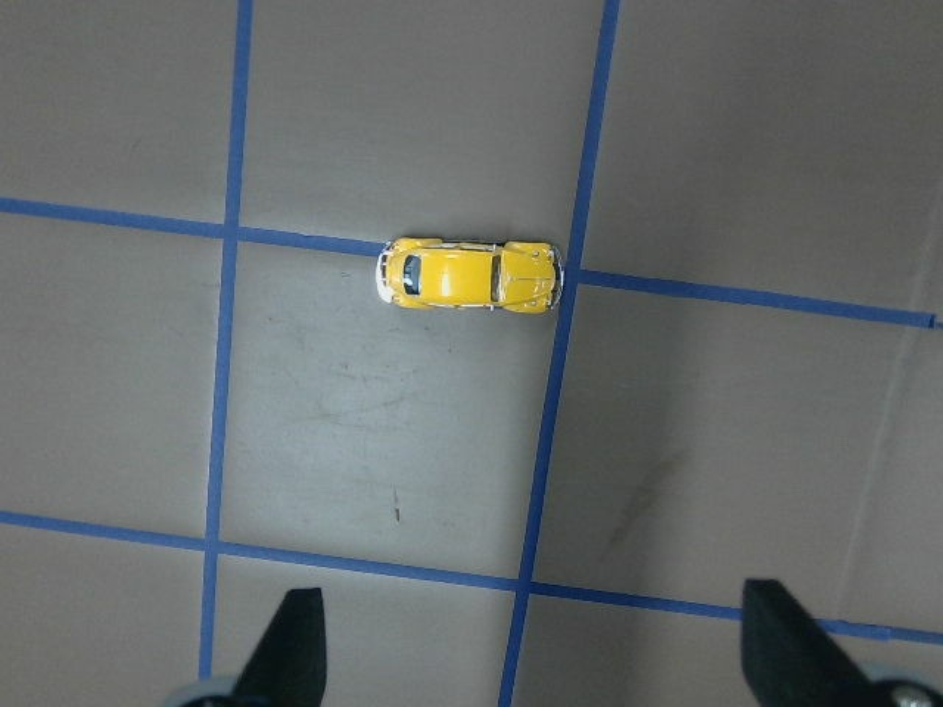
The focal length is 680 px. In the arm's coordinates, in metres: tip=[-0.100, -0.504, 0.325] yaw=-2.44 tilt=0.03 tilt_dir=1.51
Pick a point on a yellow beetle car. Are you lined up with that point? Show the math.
Yellow beetle car: at (423, 273)
Spot straight below the gripper: (507, 372)
Offset right in the image ≈ -0.053 m
Offset up in the image ≈ 0.072 m
Image right, in the arm's axes = (cos(yaw), sin(yaw)) = (cos(-2.44), sin(-2.44)) = (-0.764, -0.645)
Image up, in the arm's axes = (-sin(yaw), cos(yaw)) = (0.645, -0.764)
Move = offset right × image right + offset up × image up = -0.053 × (-0.764, -0.645) + 0.072 × (0.645, -0.764) = (0.087, -0.021) m
New position = tip + move = (-0.100, -0.504) + (0.087, -0.021) = (-0.013, -0.525) m
Length of the move = √(0.087² + (-0.021)²) = 0.089 m
Lined up (within 0.02 m)? 0.089 ≥ 0.02, so no
